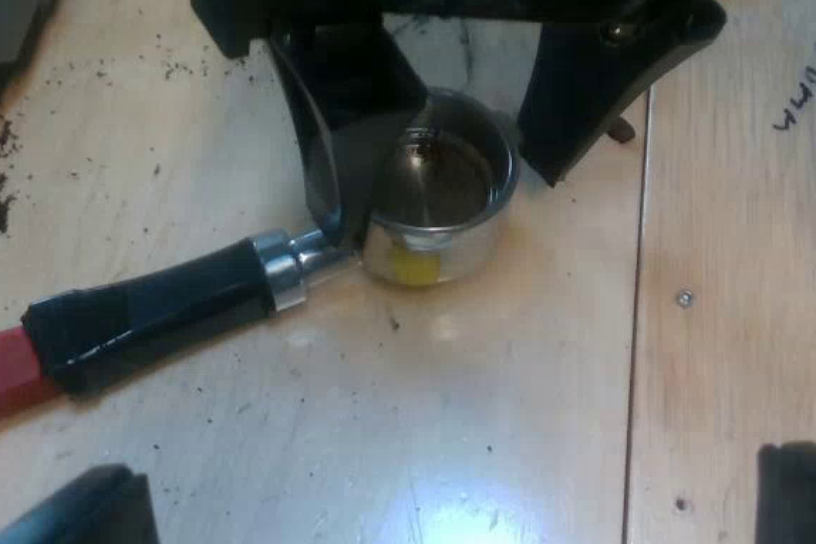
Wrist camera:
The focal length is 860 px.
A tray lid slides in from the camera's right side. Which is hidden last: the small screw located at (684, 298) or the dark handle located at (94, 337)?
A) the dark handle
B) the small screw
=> A)
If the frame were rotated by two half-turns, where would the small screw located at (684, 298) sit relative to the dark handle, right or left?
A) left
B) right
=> B)
